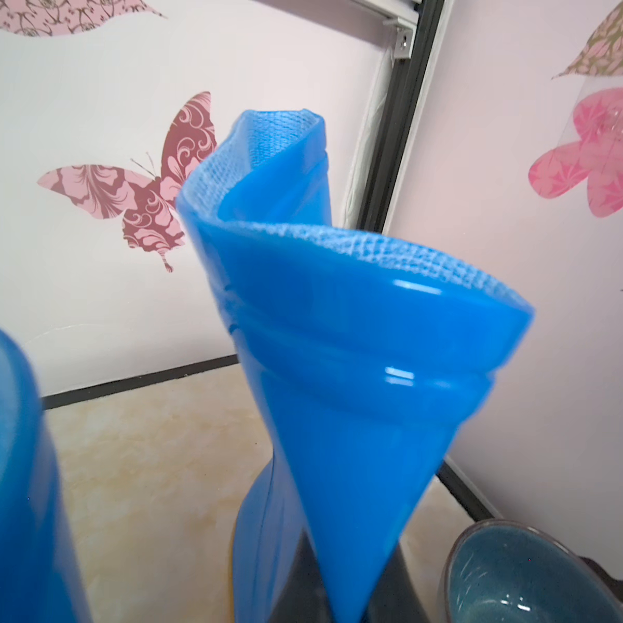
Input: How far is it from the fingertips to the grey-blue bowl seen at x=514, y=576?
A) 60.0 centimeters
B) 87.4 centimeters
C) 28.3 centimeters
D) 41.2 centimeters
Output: C) 28.3 centimeters
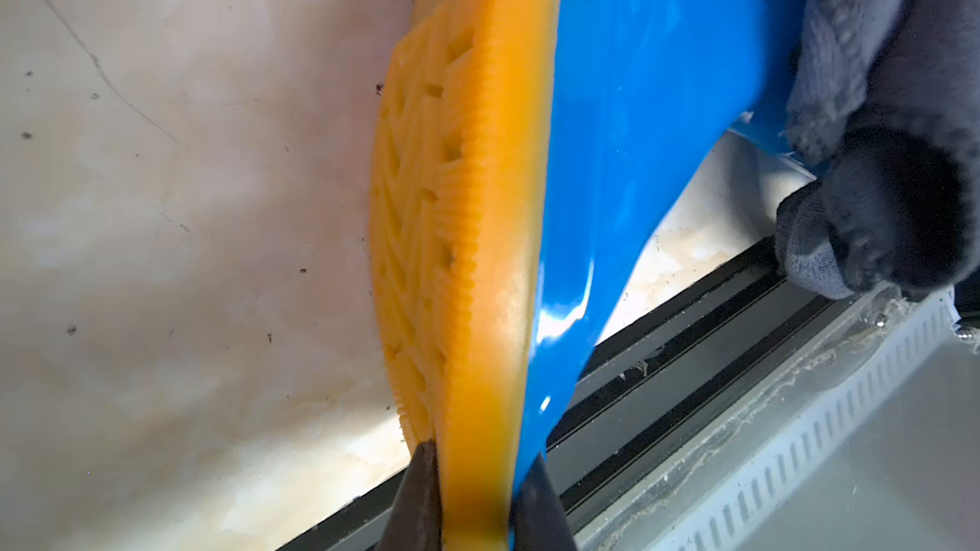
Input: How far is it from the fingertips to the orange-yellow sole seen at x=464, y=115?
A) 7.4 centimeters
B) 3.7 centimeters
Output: A) 7.4 centimeters
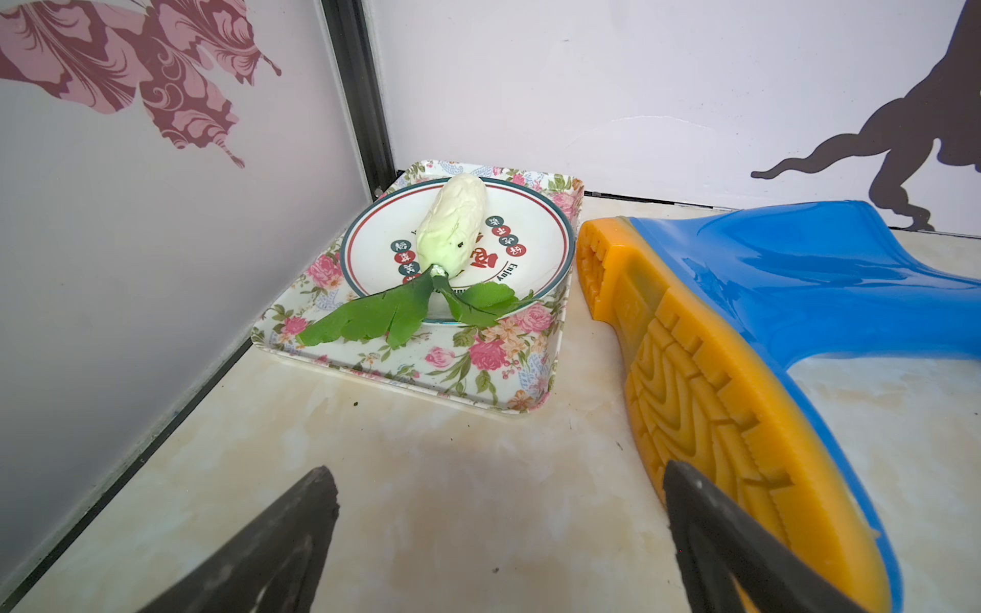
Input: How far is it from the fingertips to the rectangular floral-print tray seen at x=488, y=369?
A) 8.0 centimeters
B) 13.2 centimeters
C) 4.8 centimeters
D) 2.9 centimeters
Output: B) 13.2 centimeters
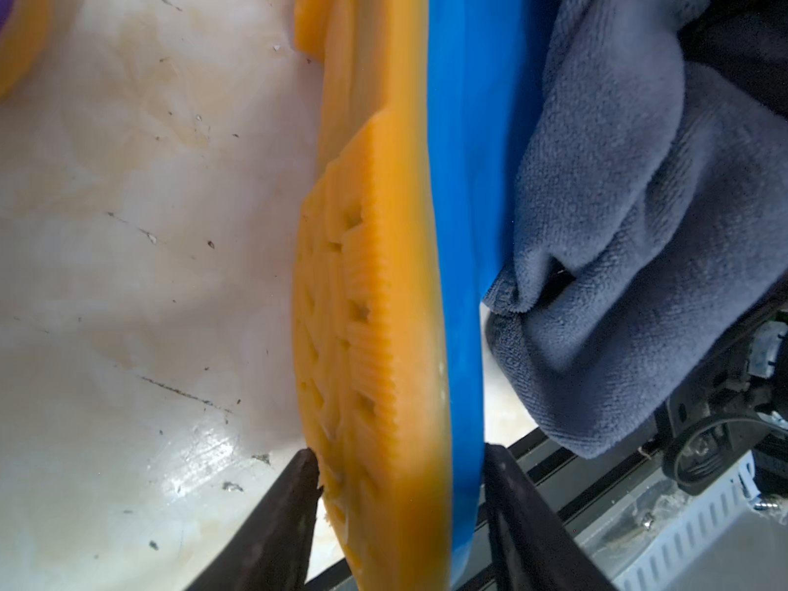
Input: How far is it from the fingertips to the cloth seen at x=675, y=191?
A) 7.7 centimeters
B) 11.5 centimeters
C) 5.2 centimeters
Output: B) 11.5 centimeters
